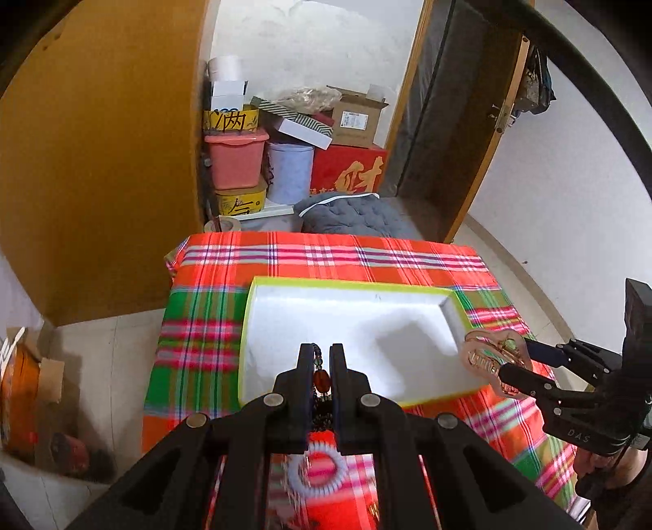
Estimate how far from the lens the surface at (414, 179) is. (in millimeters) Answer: 1813 millimeters
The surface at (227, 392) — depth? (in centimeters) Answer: 21.5 centimeters
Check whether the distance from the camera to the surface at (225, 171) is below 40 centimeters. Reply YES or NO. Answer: NO
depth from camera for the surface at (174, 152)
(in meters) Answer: 0.455 meters
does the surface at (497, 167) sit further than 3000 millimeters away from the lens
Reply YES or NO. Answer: NO
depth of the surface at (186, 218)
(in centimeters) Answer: 60.2 centimeters
